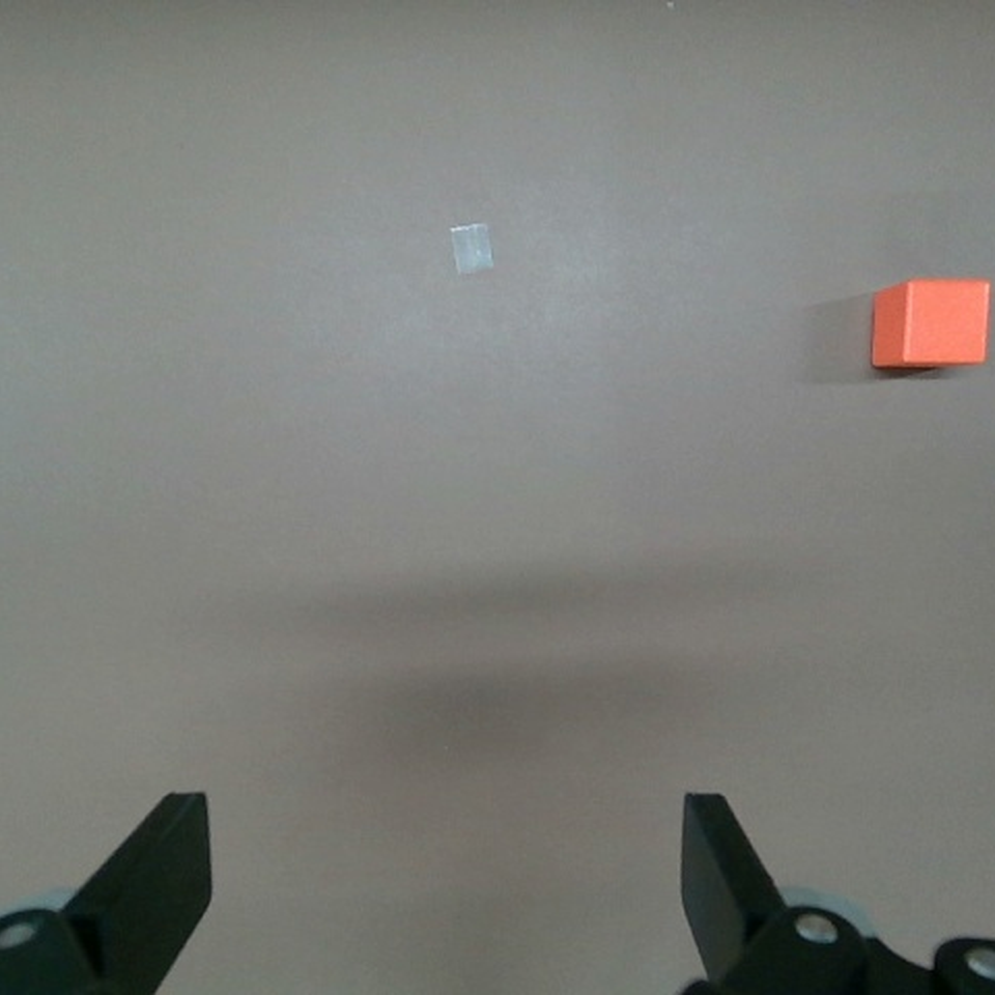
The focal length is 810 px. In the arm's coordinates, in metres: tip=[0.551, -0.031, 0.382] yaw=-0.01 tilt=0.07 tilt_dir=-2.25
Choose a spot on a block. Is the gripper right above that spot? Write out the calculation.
Block: pixel (933, 322)
Where the gripper would land: (510, 517)
Gap right in the picture ≈ 0.258 m
Gap up in the picture ≈ 0.122 m
Picture right, in the arm's axes = (cos(yaw), sin(yaw)) = (cos(-0.01), sin(-0.01)) = (1.000, -0.010)
Picture up, in the arm's axes = (-sin(yaw), cos(yaw)) = (0.010, 1.000)
Move = gap right × picture right + gap up × picture up = 0.258 × (1.000, -0.010) + 0.122 × (0.010, 1.000) = (0.259, 0.119) m
Goal = tip + move = (0.551, -0.031) + (0.259, 0.119) = (0.810, 0.088) m
Distance to move = √(0.259² + 0.119²) = 0.285 m
Lined up (within 0.02 m)? 0.285 ≥ 0.02, so no
